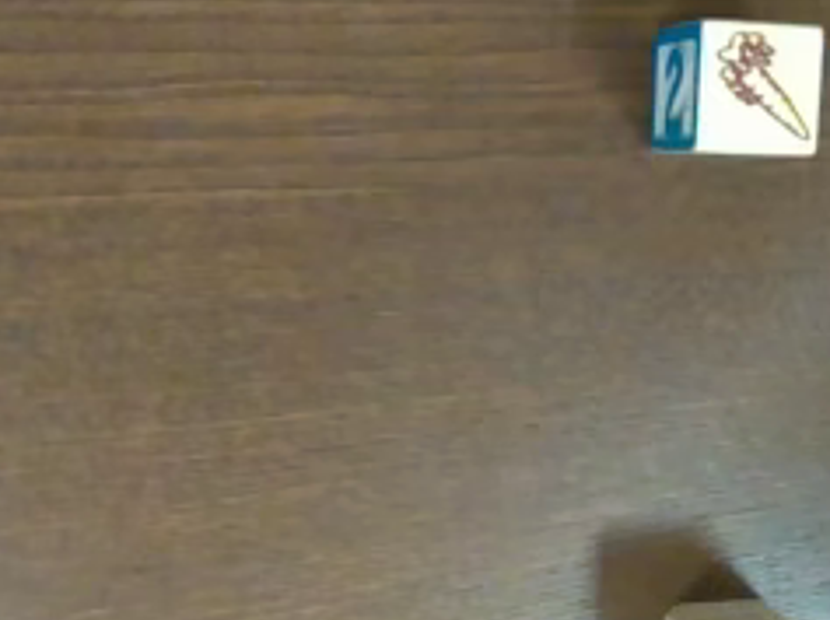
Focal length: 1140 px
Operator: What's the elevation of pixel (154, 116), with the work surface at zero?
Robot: 0 cm
